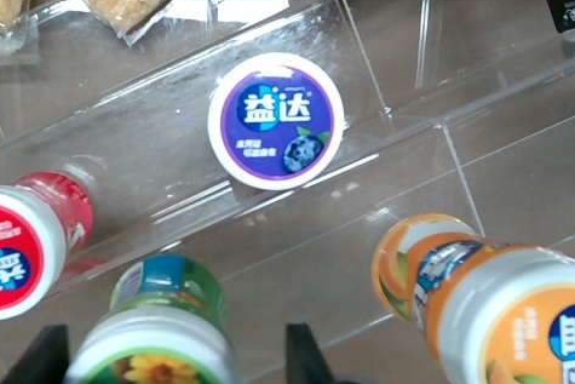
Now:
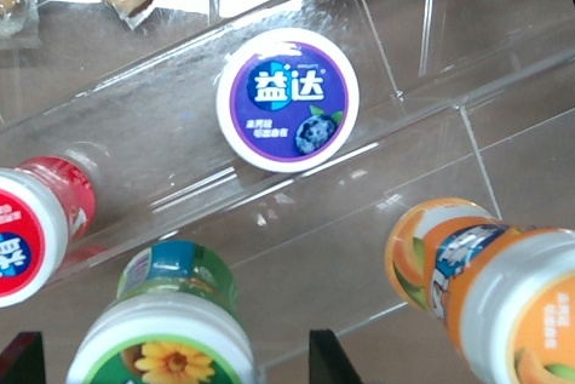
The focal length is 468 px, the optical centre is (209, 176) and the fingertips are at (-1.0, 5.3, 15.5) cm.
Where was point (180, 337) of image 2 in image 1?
[167, 349]
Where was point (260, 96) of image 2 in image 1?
[250, 117]
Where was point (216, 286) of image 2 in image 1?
[204, 300]
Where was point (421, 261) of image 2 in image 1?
[404, 274]
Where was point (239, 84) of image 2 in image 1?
[229, 106]
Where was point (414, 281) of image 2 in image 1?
[398, 294]
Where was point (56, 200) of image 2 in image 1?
[54, 216]
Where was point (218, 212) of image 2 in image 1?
[211, 227]
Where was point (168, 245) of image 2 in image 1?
[159, 259]
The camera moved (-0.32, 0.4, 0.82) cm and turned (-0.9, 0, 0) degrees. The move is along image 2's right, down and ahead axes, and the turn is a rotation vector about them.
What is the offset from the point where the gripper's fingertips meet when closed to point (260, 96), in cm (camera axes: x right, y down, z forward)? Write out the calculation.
Same point in image 1: (250, 117)
Lens distortion: small
Corrected for the turn = (250, 117) rotated by (0.9, 0, 0) degrees = (250, 110)
Parallax in y = 110 − 96 = 14 px
Pixels from centre = 110 − 176 = -66 px
Depth = (focal length × move down − pixels from centre × move ahead) ÷ parallax = (468 × 0.4 − (-66) × 0.82) ÷ 14 = (187.2 − (-54.12)) ÷ 14 = 241.32 ÷ 14 = 17.2 cm
Right of the camera = (x − centre x) × depth ÷ focal length = (260 − 209) × 17.2 ÷ 468 = 1.9 cm
Down from the camera = (y − centre y) × depth ÷ focal length = (96 − 176) × 17.2 ÷ 468 = -2.9 cm
From the fingertips = (right, down, depth) − fingertips = (1.9, -2.9, 17.2) − (-1.0, 5.3, 15.5) = (2.9, -8.2, 1.7) cm
Between the fingers? no
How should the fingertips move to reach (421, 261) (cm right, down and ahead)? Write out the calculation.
Same point in image 1: (404, 274)
Lens distortion: small
Corrected for the turn = (404, 274) rotated by (0.9, 0, 0) degrees = (403, 266)
Parallax in x = 403 − 421 = -18 px
Pixels from centre = 403 − 209 = 194 px
Depth = (focal length × move right − pixels from centre × move ahead) ÷ parallax = (468 × (-0.32) − 194 × 0.82) ÷ (-18) = (-149.76 − 159.08) ÷ (-18) = -308.84 ÷ (-18) = 17.2 cm
Right of the camera = (x − centre x) × depth ÷ focal length = (421 − 209) × 17.2 ÷ 468 = 7.8 cm
Down from the camera = (y − centre y) × depth ÷ focal length = (261 − 176) × 17.2 ÷ 468 = 3.1 cm
From the fingertips = (right, down, depth) − fingertips = (7.8, 3.1, 17.2) − (-1.0, 5.3, 15.5) = (8.8, -2.2, 1.7) cm
Between the fingers? no
